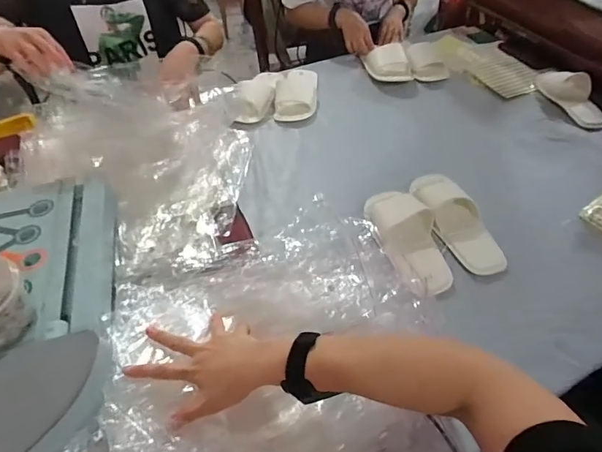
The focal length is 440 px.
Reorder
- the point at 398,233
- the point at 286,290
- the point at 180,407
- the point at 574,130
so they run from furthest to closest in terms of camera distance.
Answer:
the point at 574,130, the point at 398,233, the point at 286,290, the point at 180,407

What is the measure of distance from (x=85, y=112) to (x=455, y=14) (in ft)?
3.881

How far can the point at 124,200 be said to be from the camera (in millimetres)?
807

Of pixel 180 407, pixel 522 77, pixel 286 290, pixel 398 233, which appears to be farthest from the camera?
pixel 522 77

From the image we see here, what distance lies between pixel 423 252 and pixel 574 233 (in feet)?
0.893

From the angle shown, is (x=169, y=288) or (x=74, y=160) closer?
(x=169, y=288)

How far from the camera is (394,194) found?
752mm

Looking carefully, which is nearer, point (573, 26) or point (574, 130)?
point (574, 130)

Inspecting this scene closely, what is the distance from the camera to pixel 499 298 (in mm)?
655

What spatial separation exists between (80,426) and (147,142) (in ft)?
1.766

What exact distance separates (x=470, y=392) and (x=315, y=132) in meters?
0.673

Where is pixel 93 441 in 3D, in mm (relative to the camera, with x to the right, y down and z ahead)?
(-226, 237, 501)

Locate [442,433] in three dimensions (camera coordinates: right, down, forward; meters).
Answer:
(0.166, 0.243, 0.497)

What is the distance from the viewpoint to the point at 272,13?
142.2 centimetres

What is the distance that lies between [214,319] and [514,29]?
1.036 meters

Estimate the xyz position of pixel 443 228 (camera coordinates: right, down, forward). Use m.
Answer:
(0.247, 0.005, 0.732)

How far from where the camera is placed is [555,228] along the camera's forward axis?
732 mm

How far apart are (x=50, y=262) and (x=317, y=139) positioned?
53.8cm

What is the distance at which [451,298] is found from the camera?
2.270 ft

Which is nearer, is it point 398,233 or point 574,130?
point 398,233

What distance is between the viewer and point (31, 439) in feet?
1.598

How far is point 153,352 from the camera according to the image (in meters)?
0.578

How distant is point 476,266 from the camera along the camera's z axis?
0.673 meters
